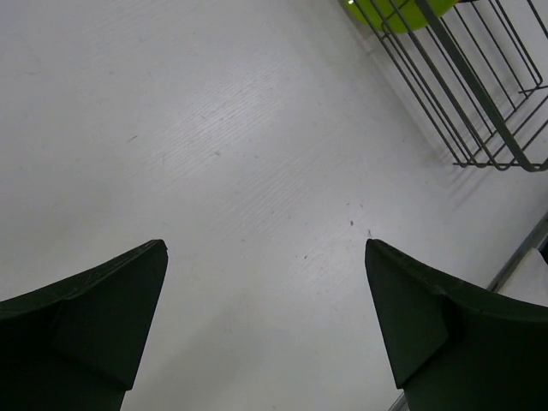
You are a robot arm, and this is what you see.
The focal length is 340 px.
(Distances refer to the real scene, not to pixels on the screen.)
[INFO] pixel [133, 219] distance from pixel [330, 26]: 31 centimetres
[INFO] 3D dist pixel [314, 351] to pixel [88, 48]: 38 centimetres
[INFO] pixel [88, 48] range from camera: 31 centimetres
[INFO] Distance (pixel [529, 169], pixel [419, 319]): 34 centimetres
